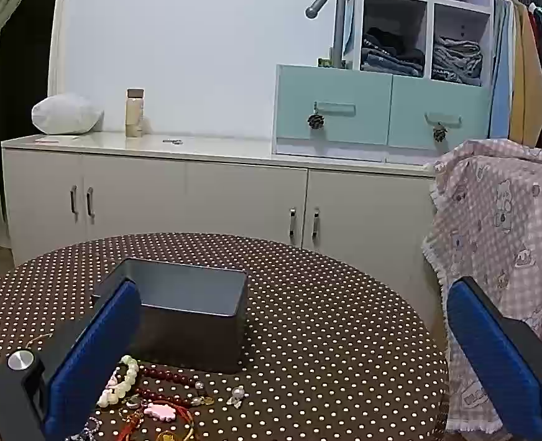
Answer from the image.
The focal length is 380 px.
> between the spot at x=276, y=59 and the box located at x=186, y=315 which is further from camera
the spot at x=276, y=59
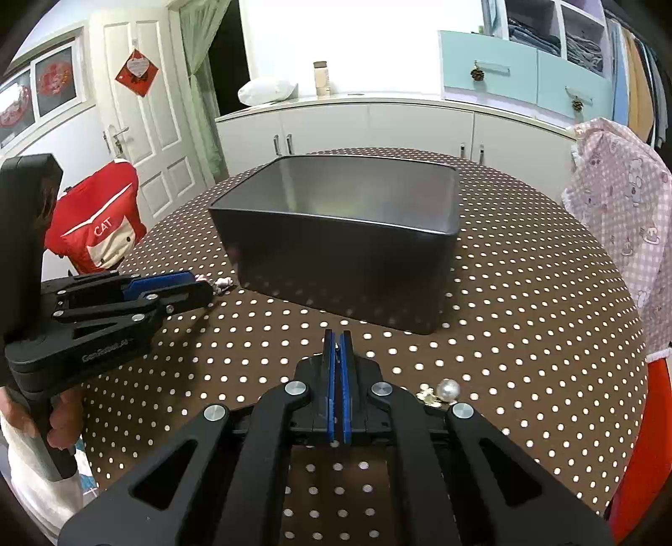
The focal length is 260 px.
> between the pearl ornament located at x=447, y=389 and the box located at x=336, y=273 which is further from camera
the box
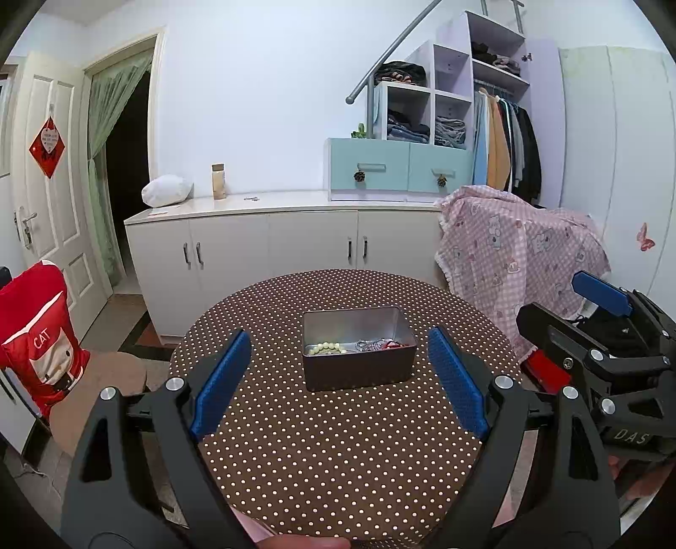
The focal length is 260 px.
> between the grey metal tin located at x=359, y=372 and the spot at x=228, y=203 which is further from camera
the spot at x=228, y=203
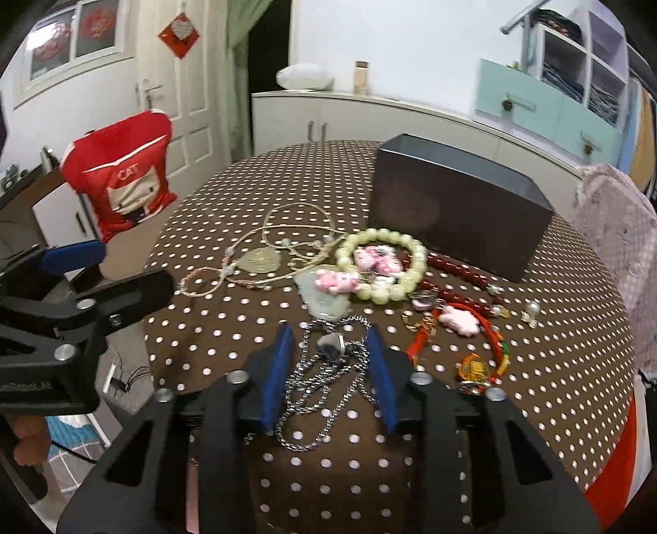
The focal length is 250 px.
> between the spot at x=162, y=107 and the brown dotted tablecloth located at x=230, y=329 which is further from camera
the spot at x=162, y=107
